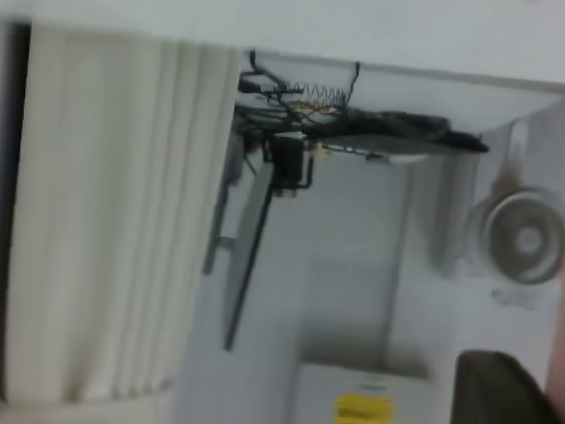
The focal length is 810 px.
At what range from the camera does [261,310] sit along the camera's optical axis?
229.1 centimetres

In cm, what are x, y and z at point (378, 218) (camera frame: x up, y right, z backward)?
(-1.8, 26.5, -226.8)

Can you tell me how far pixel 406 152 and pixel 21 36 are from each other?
3.467 ft

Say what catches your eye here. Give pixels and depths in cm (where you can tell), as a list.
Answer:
- pale curtain (117,223): 65.8 cm
- yellow label (359,418): 228.0 cm
- black stand (251,249)

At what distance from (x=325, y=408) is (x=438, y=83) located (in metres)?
1.458

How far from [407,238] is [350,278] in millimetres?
192

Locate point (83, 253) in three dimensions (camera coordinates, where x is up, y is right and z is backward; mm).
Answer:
(-34, -163, -652)

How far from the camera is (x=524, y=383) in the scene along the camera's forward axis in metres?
0.115

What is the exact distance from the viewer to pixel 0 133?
637 millimetres

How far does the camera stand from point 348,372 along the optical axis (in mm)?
2278

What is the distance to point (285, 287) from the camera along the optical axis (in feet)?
7.507

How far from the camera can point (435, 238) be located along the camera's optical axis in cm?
226.0

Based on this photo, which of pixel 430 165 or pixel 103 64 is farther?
pixel 430 165

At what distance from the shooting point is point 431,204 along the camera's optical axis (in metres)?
2.252

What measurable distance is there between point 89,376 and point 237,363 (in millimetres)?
1638

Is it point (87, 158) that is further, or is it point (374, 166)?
point (374, 166)

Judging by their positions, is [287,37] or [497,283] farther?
[497,283]

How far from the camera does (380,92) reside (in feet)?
3.685
